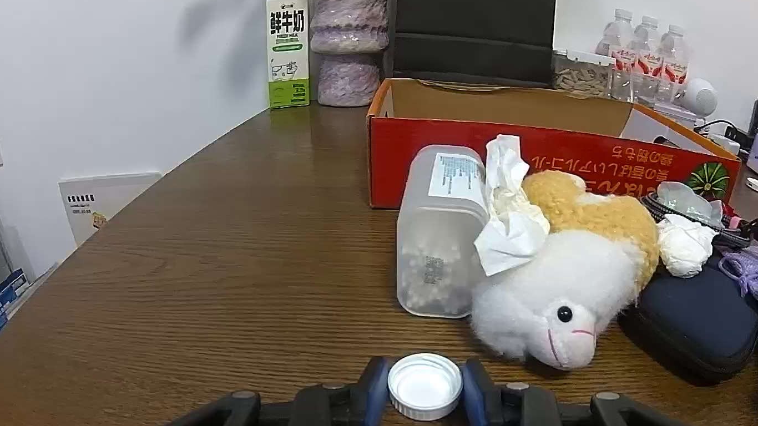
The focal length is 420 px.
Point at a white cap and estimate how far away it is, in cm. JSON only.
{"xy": [425, 384], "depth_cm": 15.3}
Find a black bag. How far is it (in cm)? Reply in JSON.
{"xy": [696, 324], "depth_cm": 16.8}
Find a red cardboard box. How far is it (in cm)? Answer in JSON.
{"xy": [625, 149], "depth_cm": 28.4}
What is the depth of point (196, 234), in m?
0.278
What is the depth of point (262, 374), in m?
0.173
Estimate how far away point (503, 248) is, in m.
0.167
